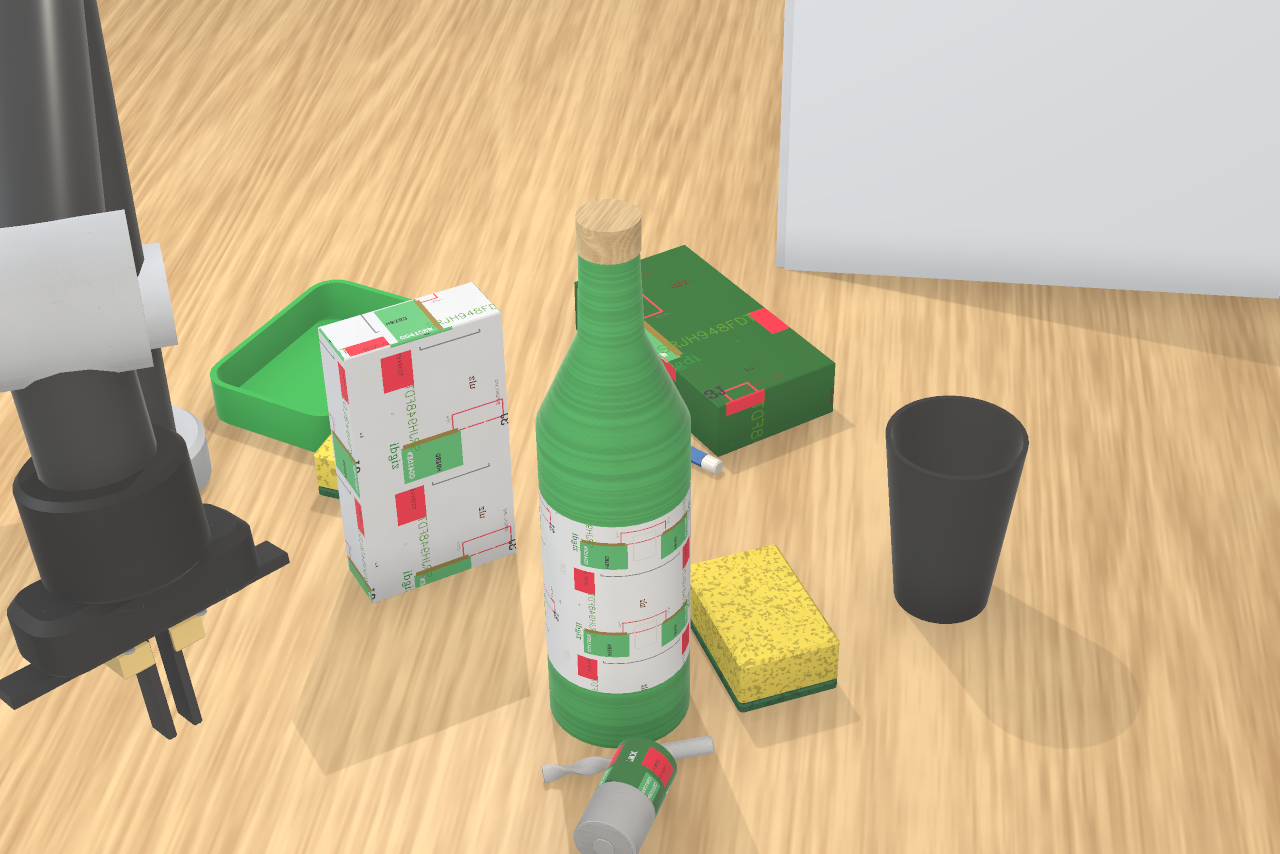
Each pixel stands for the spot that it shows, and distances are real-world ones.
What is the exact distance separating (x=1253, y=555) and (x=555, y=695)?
0.428 metres

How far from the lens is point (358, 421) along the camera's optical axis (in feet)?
3.489

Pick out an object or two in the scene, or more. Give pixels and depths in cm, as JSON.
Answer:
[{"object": "sponge", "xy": [761, 629], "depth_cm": 106.4}, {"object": "box", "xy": [729, 354], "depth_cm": 127.0}]

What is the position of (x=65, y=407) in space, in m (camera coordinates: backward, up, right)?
(-0.748, 0.007, -0.217)

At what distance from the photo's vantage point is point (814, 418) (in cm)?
127.8

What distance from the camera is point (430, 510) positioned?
1122 mm

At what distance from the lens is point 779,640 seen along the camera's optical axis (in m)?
1.057

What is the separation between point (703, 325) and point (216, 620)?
1.230ft

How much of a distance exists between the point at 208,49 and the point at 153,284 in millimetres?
662

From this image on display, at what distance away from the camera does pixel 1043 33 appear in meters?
1.297

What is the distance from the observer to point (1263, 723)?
1.052m

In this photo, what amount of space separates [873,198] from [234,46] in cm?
65.5

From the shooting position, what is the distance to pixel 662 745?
1031 millimetres

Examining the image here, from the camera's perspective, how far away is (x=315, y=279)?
1425 mm

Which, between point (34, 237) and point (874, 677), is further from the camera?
point (874, 677)

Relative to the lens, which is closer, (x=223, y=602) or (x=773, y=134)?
(x=223, y=602)

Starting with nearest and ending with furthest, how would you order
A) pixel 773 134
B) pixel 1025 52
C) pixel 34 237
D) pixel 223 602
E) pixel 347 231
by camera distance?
pixel 34 237 < pixel 223 602 < pixel 1025 52 < pixel 347 231 < pixel 773 134

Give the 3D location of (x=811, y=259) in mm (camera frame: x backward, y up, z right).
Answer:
(-1421, 120, 123)
